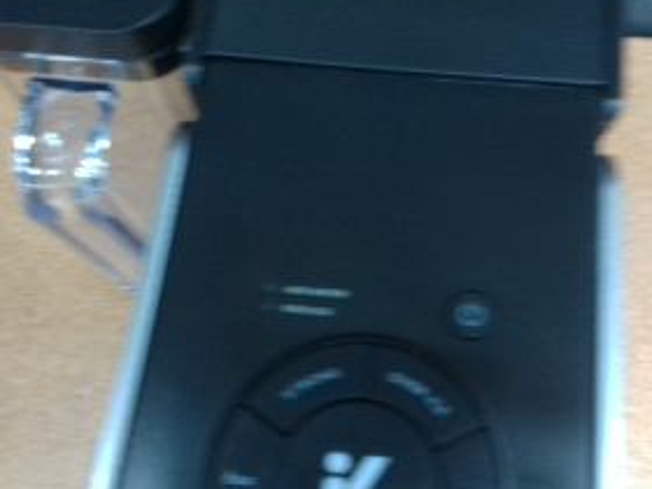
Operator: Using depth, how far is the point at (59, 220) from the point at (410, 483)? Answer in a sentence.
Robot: My estimate is 5.8in.
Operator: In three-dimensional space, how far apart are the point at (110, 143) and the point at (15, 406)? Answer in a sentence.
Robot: That's roughly 12.0in.
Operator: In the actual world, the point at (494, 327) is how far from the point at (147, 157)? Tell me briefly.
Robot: About 5.6in, straight-line.
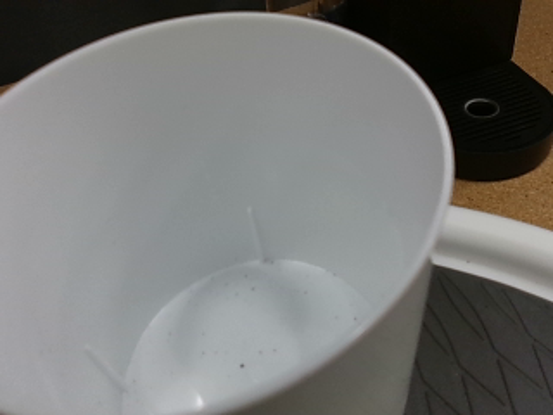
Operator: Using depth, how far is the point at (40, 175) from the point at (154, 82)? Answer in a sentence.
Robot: My estimate is 1.0in.
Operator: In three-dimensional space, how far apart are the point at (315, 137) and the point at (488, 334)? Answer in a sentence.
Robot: That's roughly 3.0in.
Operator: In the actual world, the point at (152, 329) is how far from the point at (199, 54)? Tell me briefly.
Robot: About 2.7in, straight-line.
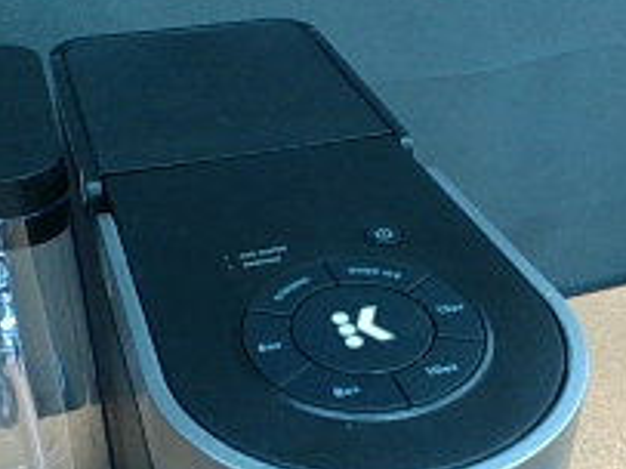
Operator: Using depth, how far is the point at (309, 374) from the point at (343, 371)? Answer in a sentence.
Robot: My estimate is 0.3in.
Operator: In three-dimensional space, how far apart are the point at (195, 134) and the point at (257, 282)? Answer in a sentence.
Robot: That's roughly 3.8in.
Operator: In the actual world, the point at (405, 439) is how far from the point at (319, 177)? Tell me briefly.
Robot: About 5.0in, straight-line.
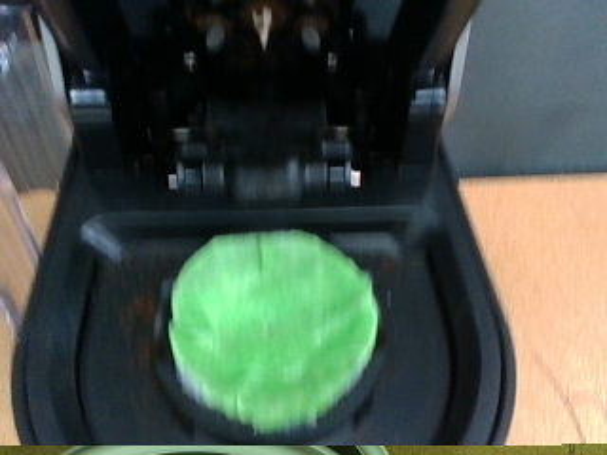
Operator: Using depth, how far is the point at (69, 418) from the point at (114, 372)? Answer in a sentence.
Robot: My estimate is 0.6in.
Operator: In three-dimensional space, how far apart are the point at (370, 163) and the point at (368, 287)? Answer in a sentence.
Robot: That's roughly 1.9in.
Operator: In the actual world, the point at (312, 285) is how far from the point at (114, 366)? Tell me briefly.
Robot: About 2.1in, straight-line.
